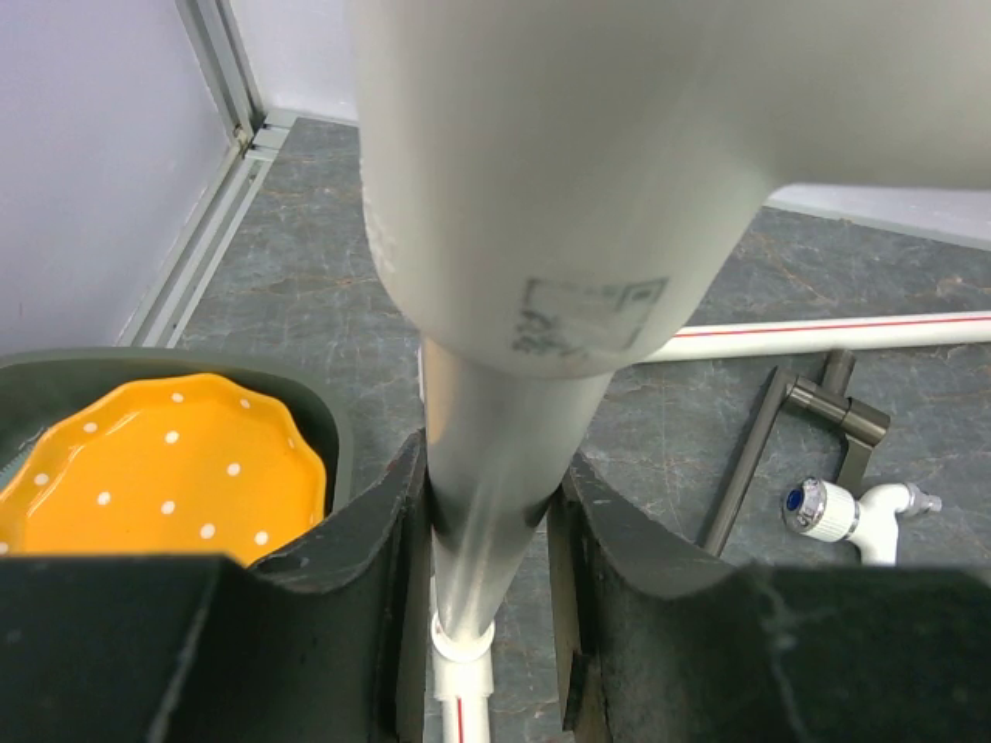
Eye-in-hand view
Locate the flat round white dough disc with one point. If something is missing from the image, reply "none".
none

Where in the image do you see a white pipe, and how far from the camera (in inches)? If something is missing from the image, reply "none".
x=511, y=186, 2.0 inches

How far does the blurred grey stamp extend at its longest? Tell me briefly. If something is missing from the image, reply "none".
0.5 inches.

